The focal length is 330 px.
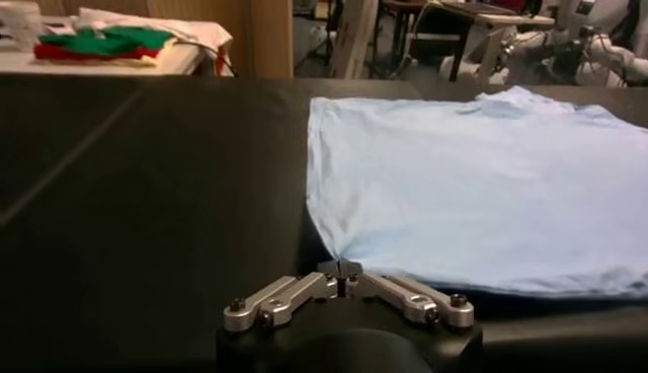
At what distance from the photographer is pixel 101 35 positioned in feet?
2.37

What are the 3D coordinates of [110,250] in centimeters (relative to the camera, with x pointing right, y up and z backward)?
(-19.3, -5.7, -29.8)

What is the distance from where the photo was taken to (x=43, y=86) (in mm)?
590

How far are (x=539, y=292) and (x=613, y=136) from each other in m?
0.39

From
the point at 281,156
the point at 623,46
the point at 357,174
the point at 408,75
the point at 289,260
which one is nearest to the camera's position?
the point at 289,260

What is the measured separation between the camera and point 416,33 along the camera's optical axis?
12.212 feet

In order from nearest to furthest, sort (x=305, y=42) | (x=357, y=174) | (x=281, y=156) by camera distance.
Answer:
1. (x=357, y=174)
2. (x=281, y=156)
3. (x=305, y=42)

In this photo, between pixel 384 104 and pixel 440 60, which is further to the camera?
pixel 440 60

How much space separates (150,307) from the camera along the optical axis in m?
0.26

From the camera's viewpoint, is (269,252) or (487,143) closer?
(269,252)

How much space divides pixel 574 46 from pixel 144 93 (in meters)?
1.69

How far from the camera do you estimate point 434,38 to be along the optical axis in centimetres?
365.3

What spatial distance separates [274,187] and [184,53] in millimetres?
622

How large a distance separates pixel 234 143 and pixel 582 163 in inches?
18.53

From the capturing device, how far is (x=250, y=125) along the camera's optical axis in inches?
19.95

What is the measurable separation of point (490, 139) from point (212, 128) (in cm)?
41.0

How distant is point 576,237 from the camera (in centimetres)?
32.8

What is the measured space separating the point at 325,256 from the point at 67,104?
517 millimetres

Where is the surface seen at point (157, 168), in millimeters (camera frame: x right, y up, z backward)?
(-204, 23, -405)

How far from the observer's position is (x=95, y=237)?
1.021 ft

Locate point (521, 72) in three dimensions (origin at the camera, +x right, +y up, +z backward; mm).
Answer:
(1811, 1055, -3022)

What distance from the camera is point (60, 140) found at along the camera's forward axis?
0.45 m

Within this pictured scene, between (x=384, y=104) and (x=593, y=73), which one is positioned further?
(x=593, y=73)
